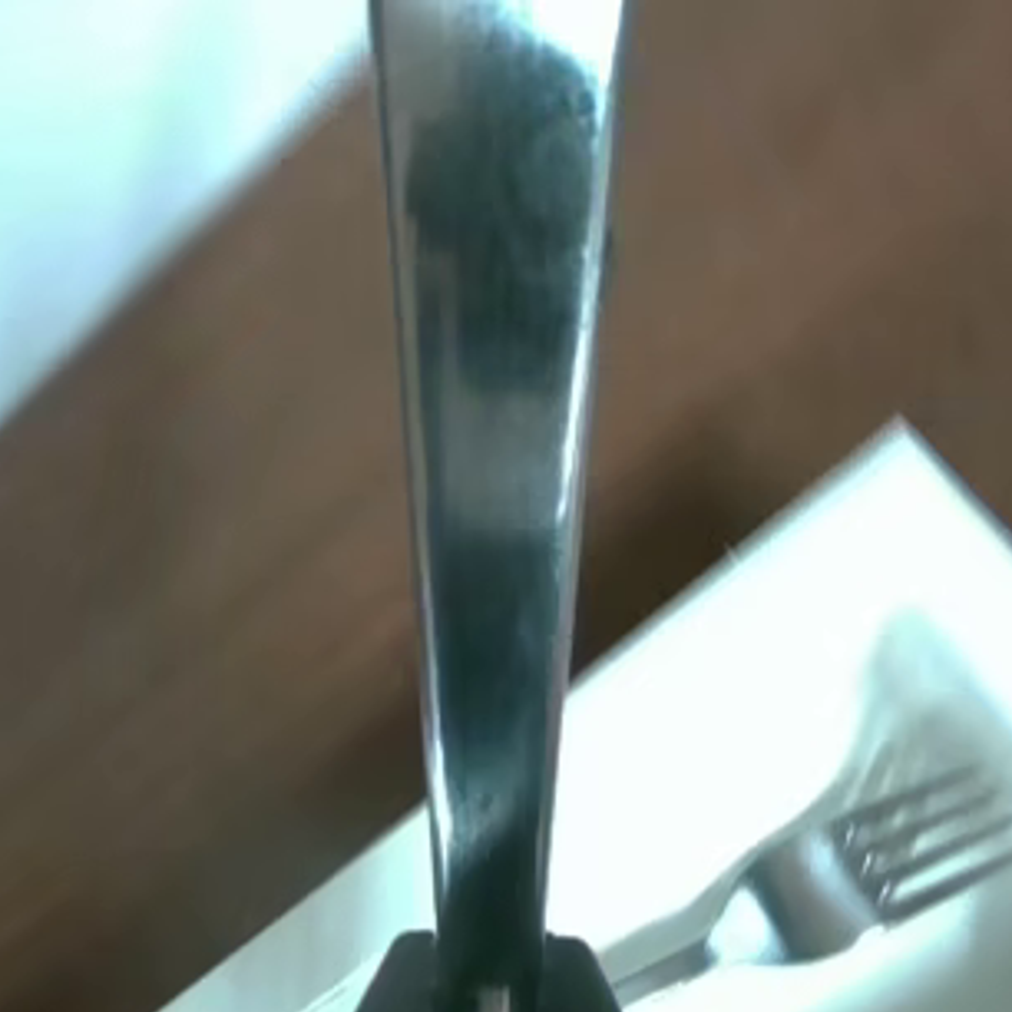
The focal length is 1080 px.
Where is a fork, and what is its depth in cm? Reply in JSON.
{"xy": [871, 861], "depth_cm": 22.5}
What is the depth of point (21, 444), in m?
0.346
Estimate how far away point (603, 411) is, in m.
0.263
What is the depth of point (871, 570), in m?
0.186
